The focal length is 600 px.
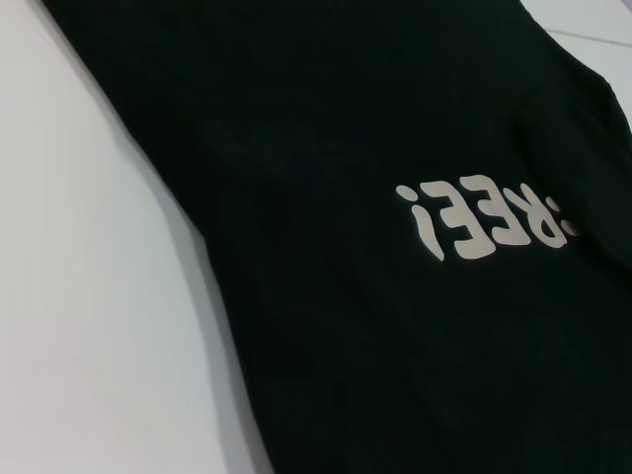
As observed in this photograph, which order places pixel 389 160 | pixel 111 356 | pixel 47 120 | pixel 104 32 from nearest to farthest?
pixel 111 356
pixel 47 120
pixel 104 32
pixel 389 160

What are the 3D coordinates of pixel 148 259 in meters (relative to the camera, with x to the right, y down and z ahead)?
(-0.062, 0.007, 0.233)

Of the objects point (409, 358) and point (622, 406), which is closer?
point (409, 358)

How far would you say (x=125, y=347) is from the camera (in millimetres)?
208

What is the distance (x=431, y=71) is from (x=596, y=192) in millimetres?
147

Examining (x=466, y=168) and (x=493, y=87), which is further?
(x=493, y=87)

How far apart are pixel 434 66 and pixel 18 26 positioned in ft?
0.946

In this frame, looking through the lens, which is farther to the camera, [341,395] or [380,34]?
[380,34]

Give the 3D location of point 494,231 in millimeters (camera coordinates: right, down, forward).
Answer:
(112, -6, 365)

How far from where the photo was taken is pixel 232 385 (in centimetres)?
22.0

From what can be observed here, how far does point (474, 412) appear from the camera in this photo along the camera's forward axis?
0.877ft

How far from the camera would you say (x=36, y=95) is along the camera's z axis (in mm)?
252

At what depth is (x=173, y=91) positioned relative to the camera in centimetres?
28.7

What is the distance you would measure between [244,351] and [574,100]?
1.435ft

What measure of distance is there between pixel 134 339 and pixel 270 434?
5.8cm

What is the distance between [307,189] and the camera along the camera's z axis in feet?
0.963

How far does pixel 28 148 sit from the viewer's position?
0.235 metres

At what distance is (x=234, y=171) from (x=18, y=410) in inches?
5.23

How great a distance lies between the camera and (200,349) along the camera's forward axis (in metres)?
0.222

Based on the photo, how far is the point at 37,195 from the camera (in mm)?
225

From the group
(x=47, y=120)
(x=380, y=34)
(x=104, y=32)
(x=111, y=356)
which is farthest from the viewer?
(x=380, y=34)

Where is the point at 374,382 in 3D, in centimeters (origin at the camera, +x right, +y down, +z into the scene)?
(2.6, 5.8, 24.4)

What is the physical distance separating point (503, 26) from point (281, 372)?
466mm
